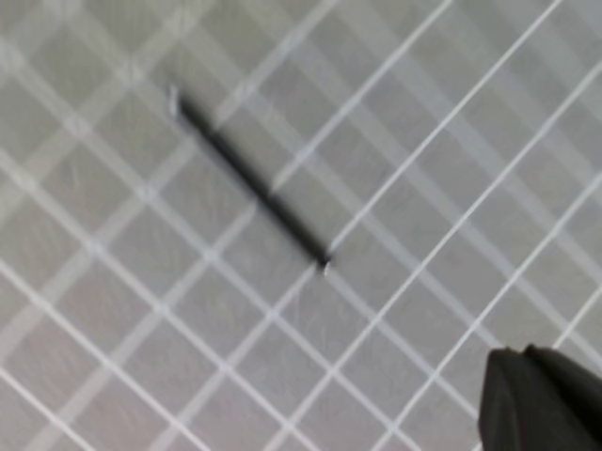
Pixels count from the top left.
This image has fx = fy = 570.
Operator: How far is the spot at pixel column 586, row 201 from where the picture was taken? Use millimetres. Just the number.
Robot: 380
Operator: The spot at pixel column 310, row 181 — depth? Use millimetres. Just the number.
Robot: 346
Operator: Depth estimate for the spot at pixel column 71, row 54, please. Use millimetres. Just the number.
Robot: 322
